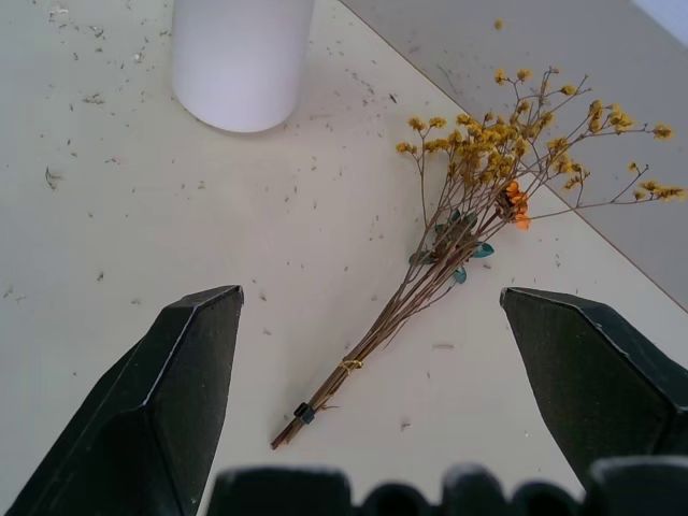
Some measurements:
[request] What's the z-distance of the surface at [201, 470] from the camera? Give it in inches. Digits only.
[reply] 2.9
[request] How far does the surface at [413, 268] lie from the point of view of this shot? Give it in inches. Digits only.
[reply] 11.0
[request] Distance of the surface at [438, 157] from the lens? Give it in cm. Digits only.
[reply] 33.5
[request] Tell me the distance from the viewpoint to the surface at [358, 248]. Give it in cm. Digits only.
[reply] 27.5
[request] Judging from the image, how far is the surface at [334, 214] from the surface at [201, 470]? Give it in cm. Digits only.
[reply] 21.7
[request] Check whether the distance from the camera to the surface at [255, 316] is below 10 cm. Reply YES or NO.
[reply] NO
